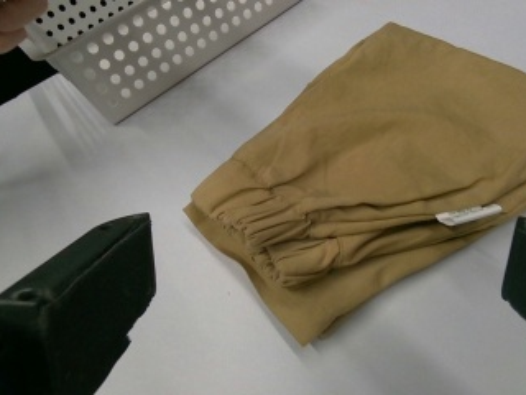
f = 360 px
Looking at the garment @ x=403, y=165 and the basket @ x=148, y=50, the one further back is the basket.
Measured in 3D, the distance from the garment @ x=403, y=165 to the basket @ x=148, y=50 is 0.26 m.
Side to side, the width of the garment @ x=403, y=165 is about 0.22 m.
